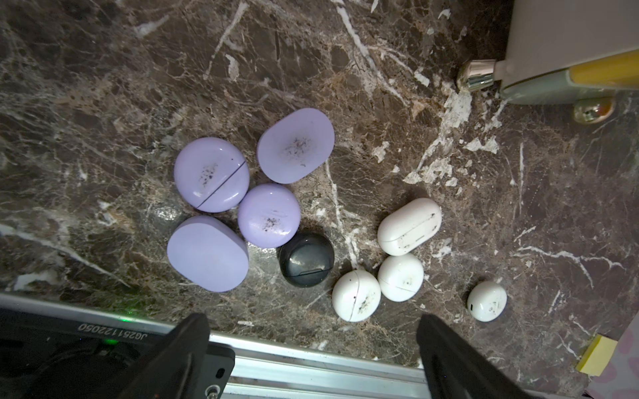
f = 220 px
(1) Where along the depth axis is the lone black case near <306, 259>, counting from the camera? Reply in plain English.
Solution: The camera sees the lone black case near <306, 259> at a depth of 18.7 centimetres.
(2) Which is further into the scene, the spot at <414, 234> or the spot at <258, 95>? Reply in plain English.
Solution: From the camera's viewpoint, the farther of the spot at <414, 234> and the spot at <258, 95> is the spot at <414, 234>.
(3) Give me the direct distance from the lone black case near <306, 259> to the spot at <258, 95>. Reply in plain English.
Solution: The direct distance between the lone black case near <306, 259> and the spot at <258, 95> works out to 12.6 centimetres.
